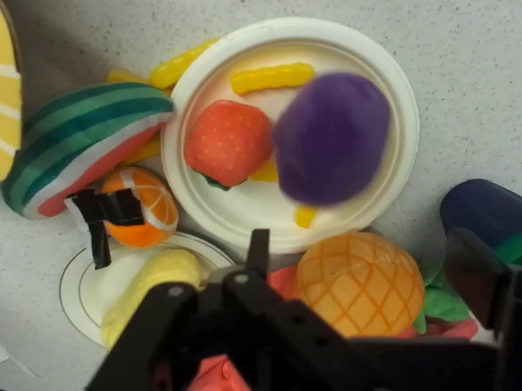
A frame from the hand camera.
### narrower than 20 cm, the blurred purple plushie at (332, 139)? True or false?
true

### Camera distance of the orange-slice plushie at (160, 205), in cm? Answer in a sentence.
The distance from the camera to the orange-slice plushie at (160, 205) comes out to 26.4 cm.

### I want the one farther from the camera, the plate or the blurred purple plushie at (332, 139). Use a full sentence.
In this photo, of the plate and the blurred purple plushie at (332, 139), the more distant one is the plate.

